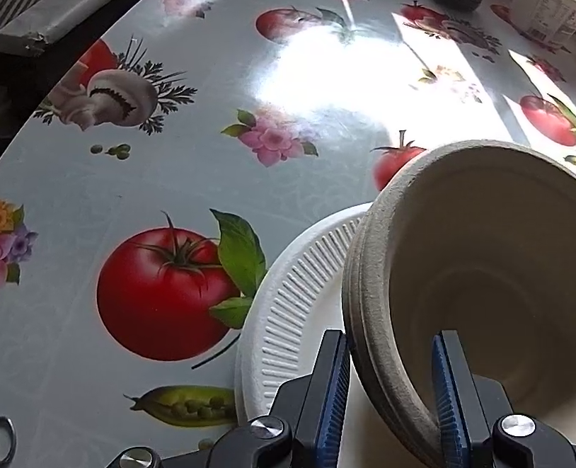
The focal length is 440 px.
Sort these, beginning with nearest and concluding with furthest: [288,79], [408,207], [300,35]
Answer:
[408,207]
[288,79]
[300,35]

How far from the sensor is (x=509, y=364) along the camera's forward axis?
158mm

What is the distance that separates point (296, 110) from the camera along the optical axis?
28.1 centimetres

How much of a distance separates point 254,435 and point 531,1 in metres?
0.566

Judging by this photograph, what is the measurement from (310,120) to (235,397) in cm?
18.0

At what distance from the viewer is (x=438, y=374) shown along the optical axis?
0.100 metres

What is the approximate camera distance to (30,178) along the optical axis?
0.216 m

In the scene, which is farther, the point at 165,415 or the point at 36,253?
the point at 36,253

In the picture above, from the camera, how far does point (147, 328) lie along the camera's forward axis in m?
0.186

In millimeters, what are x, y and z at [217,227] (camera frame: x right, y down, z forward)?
(-36, -3, 221)

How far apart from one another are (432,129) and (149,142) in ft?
0.633

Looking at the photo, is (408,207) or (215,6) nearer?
(408,207)

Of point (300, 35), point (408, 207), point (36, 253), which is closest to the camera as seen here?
point (408, 207)

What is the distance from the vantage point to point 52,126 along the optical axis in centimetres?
23.6

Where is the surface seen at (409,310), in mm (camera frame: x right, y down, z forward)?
(45, 29, 157)

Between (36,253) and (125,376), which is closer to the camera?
(125,376)

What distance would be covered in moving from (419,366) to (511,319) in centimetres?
5.2

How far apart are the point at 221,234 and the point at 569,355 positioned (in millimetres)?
174

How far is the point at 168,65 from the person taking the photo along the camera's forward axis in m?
0.289

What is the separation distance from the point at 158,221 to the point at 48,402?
0.105m

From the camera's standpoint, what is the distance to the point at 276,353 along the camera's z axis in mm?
156

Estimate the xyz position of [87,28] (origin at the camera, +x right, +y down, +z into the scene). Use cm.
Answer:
(-20.9, -19.6, 36.5)

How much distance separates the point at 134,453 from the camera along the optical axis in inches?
3.03
